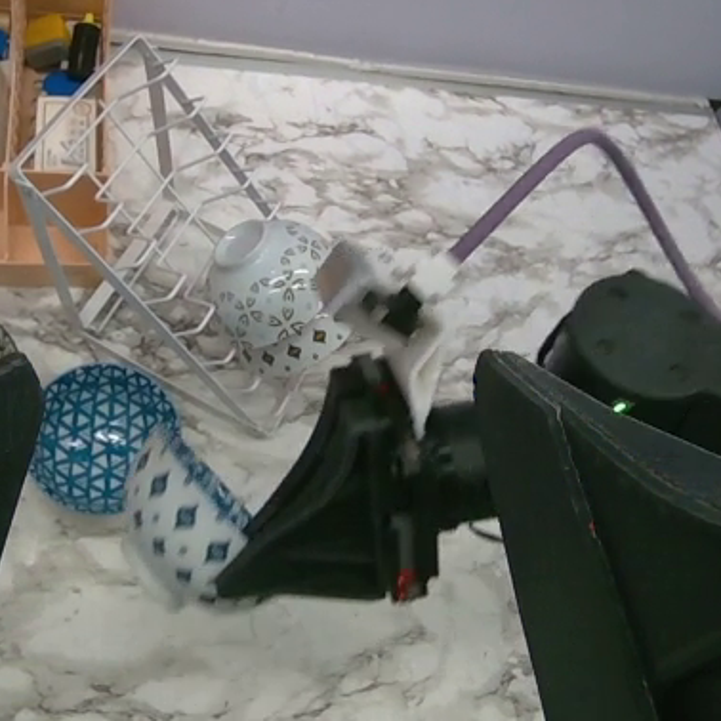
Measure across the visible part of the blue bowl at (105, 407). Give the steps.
True span ≈ 11.2 cm
Opposite edges: (51, 496), (138, 371)
Apparent span = √((138 - 51)² + (496 - 371)²) = 152 px
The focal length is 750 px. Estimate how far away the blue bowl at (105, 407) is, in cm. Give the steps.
Distance = focal length · true span / apparent span = 750 · 11.2 / 152 = 55.3 cm
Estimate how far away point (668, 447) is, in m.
0.09
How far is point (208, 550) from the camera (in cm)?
35.7
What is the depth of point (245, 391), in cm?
66.6
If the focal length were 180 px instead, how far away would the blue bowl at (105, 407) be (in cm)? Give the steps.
Distance = focal length · true span / apparent span = 180 · 11.2 / 152 = 13.3 cm
